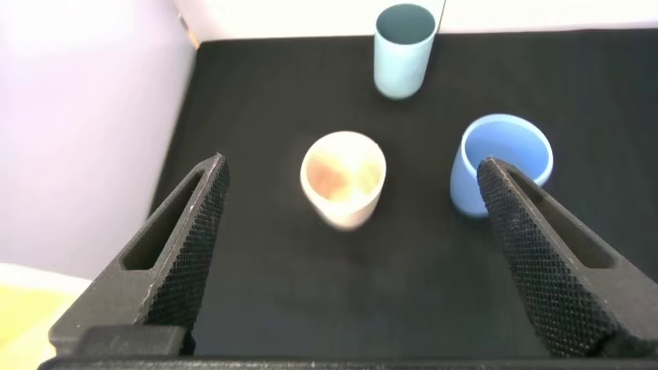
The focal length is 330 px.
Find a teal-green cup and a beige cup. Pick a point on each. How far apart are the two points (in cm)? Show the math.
Teal-green cup: pixel (401, 49), depth ~ 37.2 cm
Beige cup: pixel (343, 192), depth ~ 40.8 cm
Offset in the image plane ~ 17.3 cm
Depth offset = 40.8 - 37.2 = 3.6 cm
Distance = sqrt(offset in the image plane**2 + depth offset**2) = sqrt(17.3**2 + 3.6**2) = 17.7 cm
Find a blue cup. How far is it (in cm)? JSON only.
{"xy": [468, 185], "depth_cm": 32.6}
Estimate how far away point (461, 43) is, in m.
0.49
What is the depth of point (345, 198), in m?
0.41
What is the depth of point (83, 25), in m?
0.36
